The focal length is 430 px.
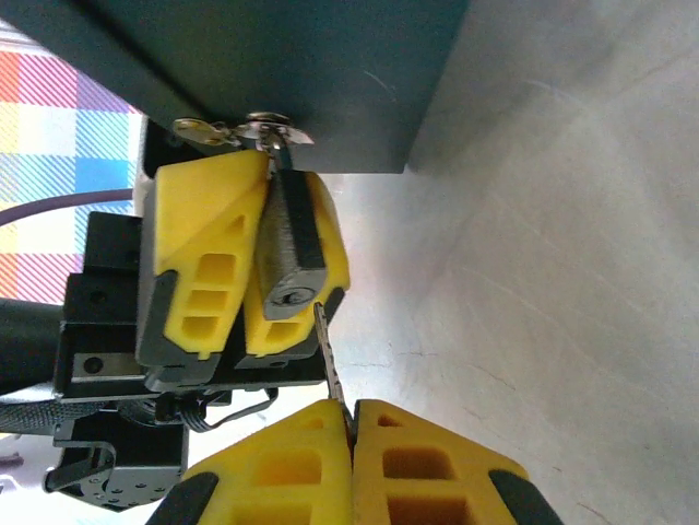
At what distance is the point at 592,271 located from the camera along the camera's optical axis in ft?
0.332

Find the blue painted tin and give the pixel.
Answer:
(306, 66)

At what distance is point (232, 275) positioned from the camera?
12.0cm

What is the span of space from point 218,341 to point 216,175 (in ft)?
0.171

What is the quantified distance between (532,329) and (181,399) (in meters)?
0.148

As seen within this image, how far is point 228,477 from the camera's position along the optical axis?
6.3 cm

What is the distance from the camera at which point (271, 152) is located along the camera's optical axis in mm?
116

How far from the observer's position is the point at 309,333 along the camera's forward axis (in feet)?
0.479

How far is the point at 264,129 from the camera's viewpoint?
0.117m

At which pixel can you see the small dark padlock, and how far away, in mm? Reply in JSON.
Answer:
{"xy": [286, 246], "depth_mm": 99}

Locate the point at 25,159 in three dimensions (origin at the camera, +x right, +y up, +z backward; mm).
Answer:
(-563, 185, -750)

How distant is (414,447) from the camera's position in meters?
0.071

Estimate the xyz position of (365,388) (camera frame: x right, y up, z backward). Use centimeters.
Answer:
(1.3, -7.5, -25.7)

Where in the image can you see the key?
[327, 348]

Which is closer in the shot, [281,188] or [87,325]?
[281,188]

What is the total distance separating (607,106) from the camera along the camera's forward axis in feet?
0.318

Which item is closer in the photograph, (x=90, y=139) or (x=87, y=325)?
(x=87, y=325)

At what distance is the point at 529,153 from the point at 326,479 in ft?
0.338

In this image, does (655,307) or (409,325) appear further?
(409,325)

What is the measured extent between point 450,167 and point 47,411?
0.216m
